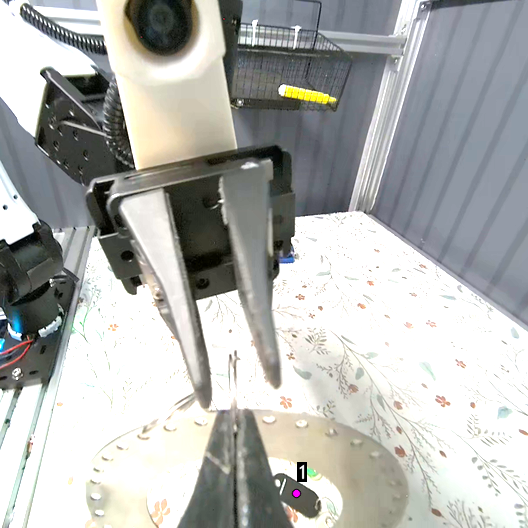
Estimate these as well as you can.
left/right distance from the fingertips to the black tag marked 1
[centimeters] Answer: right by 6.1
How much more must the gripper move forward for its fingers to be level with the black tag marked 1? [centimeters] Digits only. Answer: 9.8
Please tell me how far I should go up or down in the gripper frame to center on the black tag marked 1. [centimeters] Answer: down by 23.5
